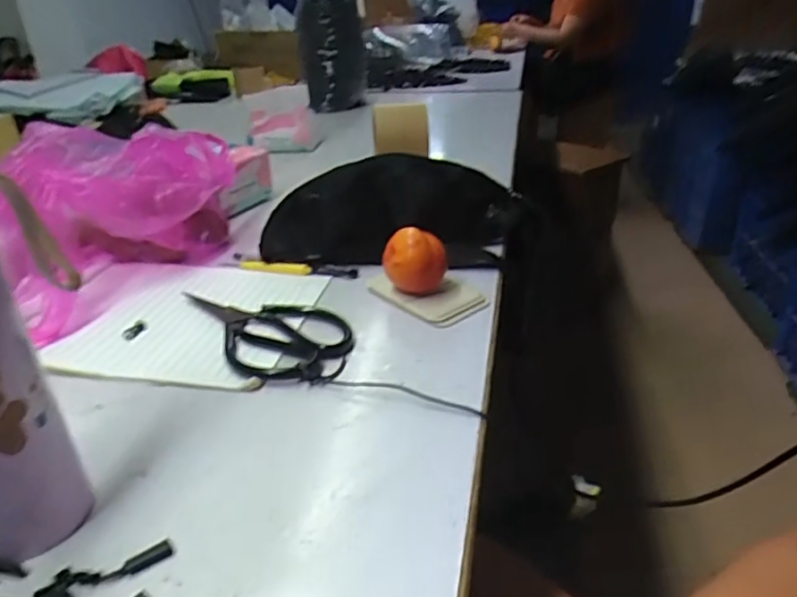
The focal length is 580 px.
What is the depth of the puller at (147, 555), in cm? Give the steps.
Edge pixels: (122, 574), (173, 546)
Real span ≈ 3.0 cm
Span in pixels = √((173 − 122)² + (574 − 546)²) = 58 px
Distance = focal length × real span ÷ span in pixels = 580 × 3.0 ÷ 58 = 30.0 cm
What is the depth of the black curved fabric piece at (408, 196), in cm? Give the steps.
Edge pixels: (275, 208), (524, 211)
Real span ≈ 26.8 cm
Span in pixels = √((524 − 275)² + (211 − 208)²) = 249 px
Distance = focal length × real span ÷ span in pixels = 580 × 26.8 ÷ 249 = 62.4 cm
